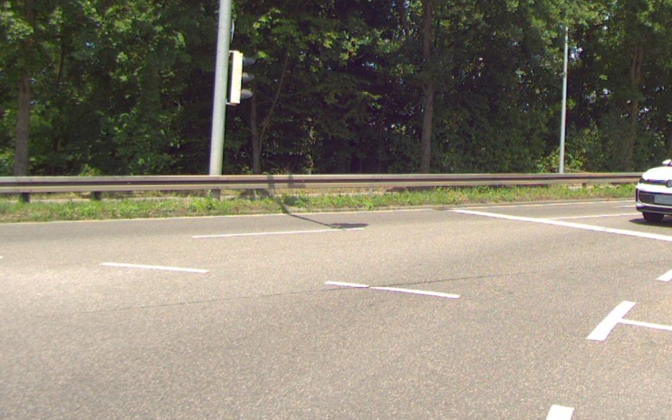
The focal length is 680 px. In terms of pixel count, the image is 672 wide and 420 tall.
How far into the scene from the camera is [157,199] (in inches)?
576

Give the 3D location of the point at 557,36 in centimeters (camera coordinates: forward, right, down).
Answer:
(2040, 692, -515)

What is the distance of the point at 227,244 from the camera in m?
9.49

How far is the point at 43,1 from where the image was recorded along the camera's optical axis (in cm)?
1652

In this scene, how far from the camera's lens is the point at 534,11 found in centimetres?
1812

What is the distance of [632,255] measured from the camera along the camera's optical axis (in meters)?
8.86

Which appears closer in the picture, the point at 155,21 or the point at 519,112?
the point at 155,21

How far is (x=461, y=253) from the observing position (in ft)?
28.7

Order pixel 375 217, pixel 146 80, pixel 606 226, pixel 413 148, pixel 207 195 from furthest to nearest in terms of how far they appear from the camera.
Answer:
pixel 413 148, pixel 146 80, pixel 207 195, pixel 375 217, pixel 606 226

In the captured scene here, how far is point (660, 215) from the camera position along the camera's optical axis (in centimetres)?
1381

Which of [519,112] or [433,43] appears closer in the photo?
[433,43]

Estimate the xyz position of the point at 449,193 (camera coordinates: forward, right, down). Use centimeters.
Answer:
(1768, 299, -42)

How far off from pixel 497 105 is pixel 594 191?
485 centimetres

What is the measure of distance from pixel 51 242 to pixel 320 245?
379 centimetres

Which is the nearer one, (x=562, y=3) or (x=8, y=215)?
(x=8, y=215)

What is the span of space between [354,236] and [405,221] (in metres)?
2.48

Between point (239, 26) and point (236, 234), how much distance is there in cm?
938

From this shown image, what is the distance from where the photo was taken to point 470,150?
2388 centimetres

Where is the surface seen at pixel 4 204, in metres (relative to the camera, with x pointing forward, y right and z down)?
(13.46, -6.37, -0.14)

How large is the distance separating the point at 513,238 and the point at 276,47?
13.5 metres

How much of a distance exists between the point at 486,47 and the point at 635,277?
1810 centimetres

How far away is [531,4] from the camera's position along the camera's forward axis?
18.0 m

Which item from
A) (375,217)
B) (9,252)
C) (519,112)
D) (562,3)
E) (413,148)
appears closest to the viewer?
(9,252)
